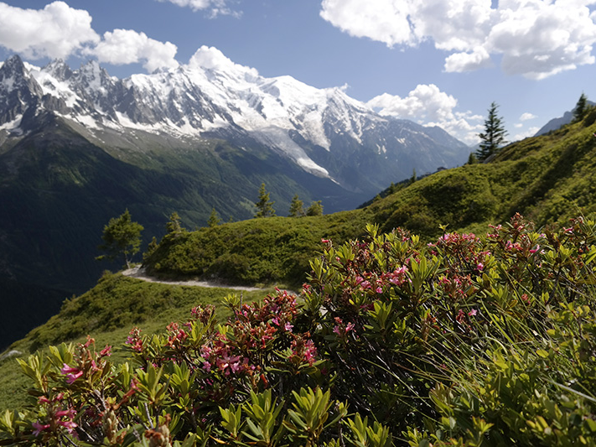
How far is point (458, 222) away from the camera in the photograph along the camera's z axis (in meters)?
22.3

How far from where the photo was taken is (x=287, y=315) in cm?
299

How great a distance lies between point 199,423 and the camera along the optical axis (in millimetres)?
2339

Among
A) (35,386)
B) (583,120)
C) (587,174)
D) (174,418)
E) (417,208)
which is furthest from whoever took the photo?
(583,120)

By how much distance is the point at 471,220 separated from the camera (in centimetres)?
2173

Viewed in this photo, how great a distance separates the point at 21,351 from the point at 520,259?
35.7 metres

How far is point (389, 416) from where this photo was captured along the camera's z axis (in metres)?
2.36

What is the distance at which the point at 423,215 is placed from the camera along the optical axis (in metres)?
23.8

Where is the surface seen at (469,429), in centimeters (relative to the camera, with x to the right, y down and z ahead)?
(89, 107, 155)

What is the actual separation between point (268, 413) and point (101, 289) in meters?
36.9

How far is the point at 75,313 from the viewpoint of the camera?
30.0m

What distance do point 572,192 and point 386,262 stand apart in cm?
1790

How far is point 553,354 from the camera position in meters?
1.72

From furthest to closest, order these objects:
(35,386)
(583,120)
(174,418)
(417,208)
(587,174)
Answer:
(583,120) → (417,208) → (587,174) → (35,386) → (174,418)

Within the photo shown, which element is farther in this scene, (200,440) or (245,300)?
(245,300)

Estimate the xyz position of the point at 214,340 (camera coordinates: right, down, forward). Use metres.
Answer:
(-0.82, 1.15, 3.00)

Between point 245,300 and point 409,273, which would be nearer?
point 409,273

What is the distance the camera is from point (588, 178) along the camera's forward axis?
15.6 metres

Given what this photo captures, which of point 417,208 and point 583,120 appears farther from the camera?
point 583,120

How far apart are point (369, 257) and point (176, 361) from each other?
2506mm

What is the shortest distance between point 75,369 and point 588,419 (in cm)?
283

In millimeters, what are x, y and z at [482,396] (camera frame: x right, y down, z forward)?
(1085, 1016, 1752)

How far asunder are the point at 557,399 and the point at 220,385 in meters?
2.33
